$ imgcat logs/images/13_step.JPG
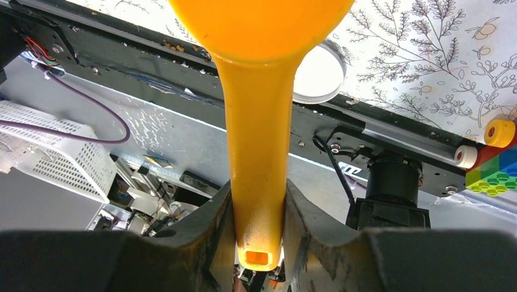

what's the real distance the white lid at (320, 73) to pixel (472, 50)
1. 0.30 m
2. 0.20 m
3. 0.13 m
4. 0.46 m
3
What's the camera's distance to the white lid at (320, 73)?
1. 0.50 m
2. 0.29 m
2
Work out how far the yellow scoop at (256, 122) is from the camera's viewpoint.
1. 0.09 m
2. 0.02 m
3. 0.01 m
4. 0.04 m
1
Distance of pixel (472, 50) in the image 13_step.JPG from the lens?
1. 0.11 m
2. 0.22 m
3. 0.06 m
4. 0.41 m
2
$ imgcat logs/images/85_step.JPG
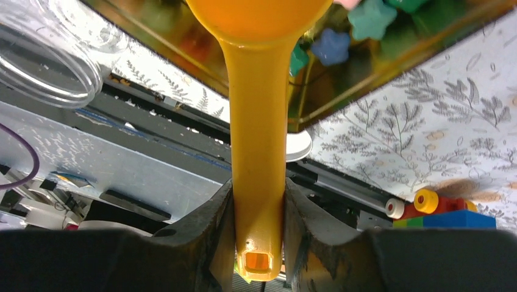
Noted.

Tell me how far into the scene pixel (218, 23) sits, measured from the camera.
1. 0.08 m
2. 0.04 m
1
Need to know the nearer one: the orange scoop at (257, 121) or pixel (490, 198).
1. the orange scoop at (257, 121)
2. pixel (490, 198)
1
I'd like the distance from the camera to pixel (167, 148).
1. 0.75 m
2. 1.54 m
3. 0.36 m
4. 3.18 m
3
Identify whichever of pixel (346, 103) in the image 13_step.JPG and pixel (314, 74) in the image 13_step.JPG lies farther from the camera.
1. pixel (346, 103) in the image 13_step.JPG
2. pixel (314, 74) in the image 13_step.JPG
1
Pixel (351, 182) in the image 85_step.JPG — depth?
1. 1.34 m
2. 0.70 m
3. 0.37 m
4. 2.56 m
3
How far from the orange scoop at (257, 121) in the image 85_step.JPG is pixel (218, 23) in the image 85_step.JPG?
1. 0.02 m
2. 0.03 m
2
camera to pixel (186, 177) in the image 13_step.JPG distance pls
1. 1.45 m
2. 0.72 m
2
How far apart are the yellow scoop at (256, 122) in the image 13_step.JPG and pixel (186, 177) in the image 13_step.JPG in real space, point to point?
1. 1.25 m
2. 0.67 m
2
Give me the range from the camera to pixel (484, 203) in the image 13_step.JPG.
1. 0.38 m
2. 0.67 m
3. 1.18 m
1
